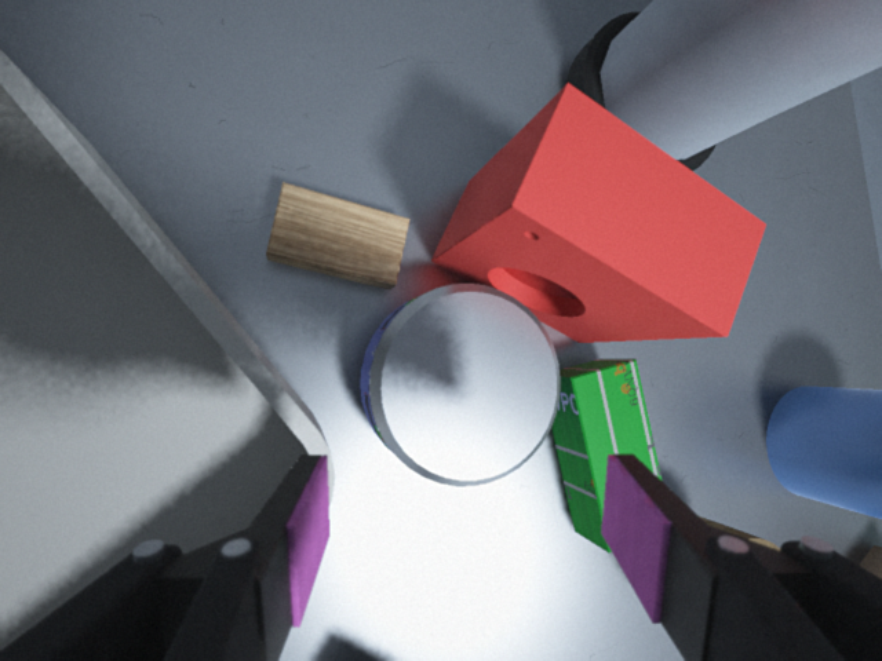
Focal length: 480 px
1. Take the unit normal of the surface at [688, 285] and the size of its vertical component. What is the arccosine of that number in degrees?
0 deg.
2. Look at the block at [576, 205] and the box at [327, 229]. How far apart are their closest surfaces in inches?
0.7 in.
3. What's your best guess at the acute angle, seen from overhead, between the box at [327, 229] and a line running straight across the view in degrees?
11 deg.
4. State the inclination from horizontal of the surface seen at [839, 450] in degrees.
89 deg.
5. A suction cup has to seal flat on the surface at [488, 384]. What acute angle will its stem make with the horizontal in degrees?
90 deg.
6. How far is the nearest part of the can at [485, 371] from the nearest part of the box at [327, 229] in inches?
0.3 in.
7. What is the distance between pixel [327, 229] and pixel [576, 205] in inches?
4.1 in.
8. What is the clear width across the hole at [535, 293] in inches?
1.8 in.
